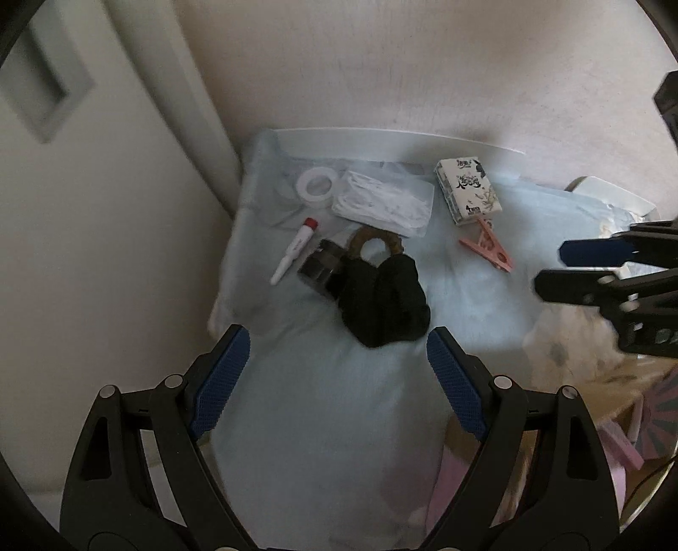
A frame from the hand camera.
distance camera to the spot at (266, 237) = 20.2 centimeters.
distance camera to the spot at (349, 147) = 22.7 centimeters.
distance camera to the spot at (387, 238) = 20.5 centimeters.
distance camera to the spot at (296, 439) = 16.1 centimeters.
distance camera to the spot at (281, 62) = 14.8 centimeters.
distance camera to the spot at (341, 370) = 17.6 centimeters.
